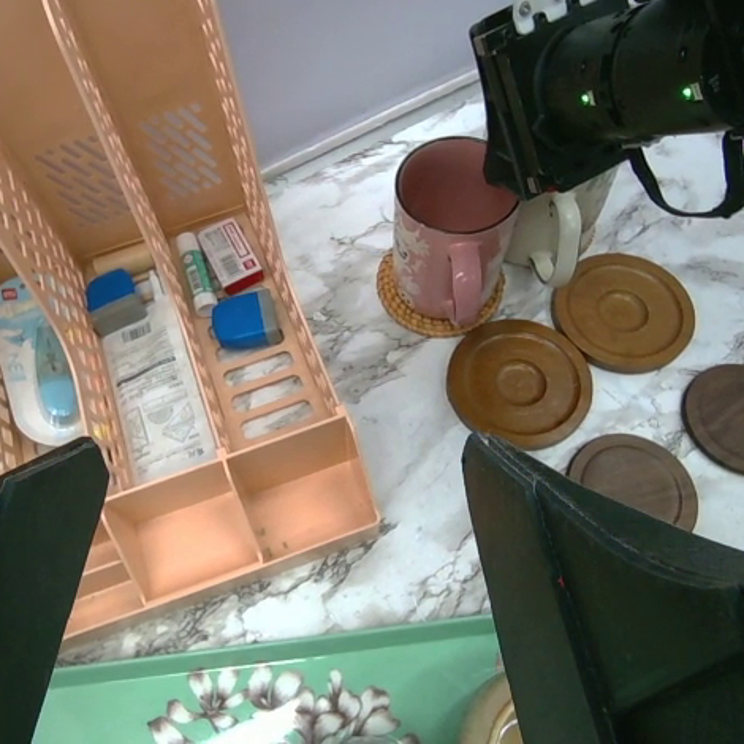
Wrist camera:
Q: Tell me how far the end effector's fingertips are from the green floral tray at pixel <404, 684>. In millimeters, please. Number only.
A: 315
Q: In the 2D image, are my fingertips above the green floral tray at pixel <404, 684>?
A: yes
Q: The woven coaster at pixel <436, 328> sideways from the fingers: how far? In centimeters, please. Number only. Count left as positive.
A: -11.1
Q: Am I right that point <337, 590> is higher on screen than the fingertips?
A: no
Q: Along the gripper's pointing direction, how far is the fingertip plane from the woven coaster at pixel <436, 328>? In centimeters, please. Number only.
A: 27.3
